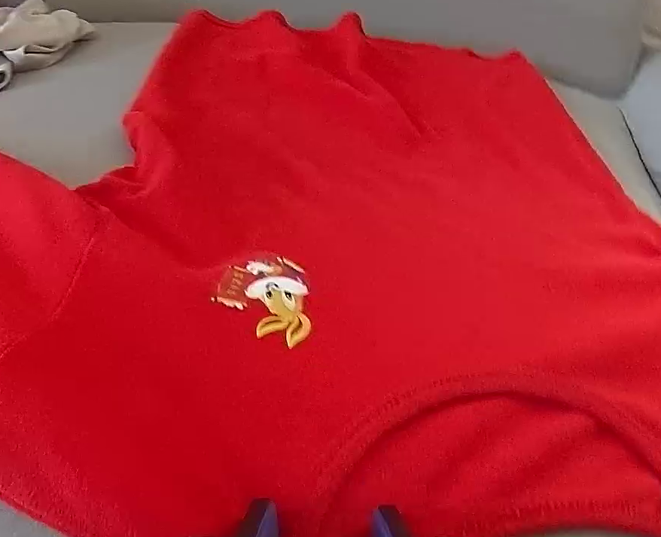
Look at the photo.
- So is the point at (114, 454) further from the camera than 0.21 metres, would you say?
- No
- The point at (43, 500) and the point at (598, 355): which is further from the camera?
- The point at (598, 355)
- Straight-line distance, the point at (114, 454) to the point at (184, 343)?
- 0.052 metres
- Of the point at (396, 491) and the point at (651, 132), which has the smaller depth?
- The point at (396, 491)
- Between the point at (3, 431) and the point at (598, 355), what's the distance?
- 0.235 metres
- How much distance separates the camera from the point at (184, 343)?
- 0.197 metres
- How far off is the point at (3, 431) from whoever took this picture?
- 0.150 metres
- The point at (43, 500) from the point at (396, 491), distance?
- 0.110 metres
